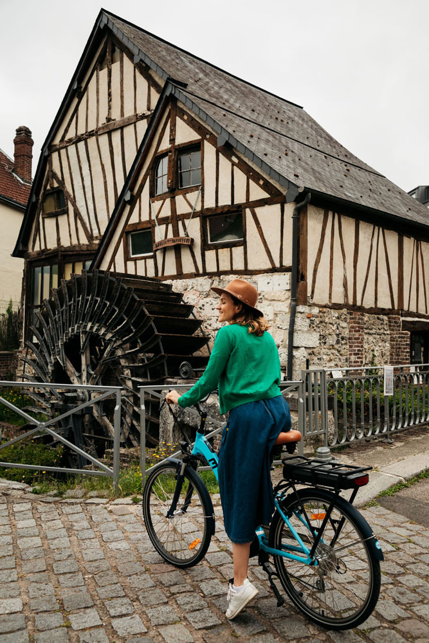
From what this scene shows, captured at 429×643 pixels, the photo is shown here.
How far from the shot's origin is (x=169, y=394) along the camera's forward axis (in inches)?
119

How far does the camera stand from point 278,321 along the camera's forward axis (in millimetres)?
9258

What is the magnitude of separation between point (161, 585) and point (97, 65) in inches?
555

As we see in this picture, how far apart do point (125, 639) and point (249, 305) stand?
1.67 m

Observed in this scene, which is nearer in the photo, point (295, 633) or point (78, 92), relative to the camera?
point (295, 633)

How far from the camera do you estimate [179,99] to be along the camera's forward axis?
36.1 ft

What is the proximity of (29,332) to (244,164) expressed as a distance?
862 centimetres

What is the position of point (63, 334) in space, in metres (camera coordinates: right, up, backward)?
(-2.89, -0.25, -10.48)

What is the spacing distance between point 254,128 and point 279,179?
109 inches

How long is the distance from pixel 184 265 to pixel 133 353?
8.65 feet

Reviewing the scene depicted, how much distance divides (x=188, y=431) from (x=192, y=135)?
236 inches

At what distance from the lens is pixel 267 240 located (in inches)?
377

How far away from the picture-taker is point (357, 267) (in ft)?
33.6

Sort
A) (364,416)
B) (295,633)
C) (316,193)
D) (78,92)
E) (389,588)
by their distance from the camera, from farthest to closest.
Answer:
(78,92) > (316,193) > (364,416) > (389,588) > (295,633)

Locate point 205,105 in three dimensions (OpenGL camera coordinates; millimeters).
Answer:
(-182, 4382, -11055)

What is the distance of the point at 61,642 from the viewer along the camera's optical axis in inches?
96.8

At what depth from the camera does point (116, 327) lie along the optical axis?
9.56 m

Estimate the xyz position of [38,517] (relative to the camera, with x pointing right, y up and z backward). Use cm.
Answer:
(-136, -152, -421)

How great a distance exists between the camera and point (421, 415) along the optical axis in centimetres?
820

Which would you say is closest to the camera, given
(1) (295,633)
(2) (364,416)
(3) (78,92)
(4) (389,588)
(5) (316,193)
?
(1) (295,633)

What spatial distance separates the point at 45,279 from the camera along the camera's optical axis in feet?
51.0

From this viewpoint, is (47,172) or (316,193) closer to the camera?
(316,193)
